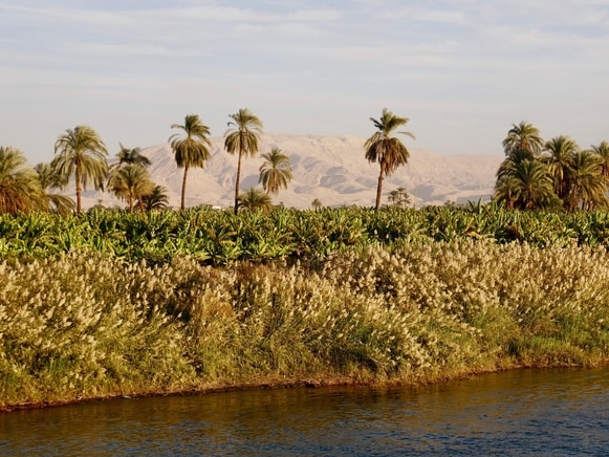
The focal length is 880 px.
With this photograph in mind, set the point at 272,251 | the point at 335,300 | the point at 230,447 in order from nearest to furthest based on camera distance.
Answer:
the point at 230,447, the point at 335,300, the point at 272,251

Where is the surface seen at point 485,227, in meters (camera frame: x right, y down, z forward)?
(8.27, -0.02, 39.98)

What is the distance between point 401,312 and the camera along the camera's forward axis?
2471cm

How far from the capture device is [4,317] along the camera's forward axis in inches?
781

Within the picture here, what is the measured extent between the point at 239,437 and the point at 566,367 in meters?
11.6

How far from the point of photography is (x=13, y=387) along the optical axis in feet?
64.0

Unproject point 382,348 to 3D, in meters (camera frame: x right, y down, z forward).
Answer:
(2.00, 3.10, 22.72)

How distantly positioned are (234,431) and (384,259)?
10299 millimetres

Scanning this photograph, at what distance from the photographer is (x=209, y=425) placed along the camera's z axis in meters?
18.4

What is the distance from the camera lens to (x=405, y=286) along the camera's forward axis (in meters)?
25.4

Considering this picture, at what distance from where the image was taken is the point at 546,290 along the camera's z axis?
27221 millimetres

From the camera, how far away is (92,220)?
37.2 meters

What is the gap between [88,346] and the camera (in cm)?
2021

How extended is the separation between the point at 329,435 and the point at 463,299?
9.13 metres

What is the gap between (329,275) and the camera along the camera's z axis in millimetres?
26460

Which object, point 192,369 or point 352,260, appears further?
point 352,260

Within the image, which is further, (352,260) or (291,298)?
(352,260)

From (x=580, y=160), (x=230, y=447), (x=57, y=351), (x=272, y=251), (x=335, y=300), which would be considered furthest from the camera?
(x=580, y=160)

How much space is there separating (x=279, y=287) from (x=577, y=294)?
9559 mm

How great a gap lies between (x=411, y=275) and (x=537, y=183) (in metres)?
38.3

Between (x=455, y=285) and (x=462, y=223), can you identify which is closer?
(x=455, y=285)

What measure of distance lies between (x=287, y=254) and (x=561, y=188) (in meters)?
42.3

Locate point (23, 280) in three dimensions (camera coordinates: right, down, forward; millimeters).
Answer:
(-6805, 1262, 21755)
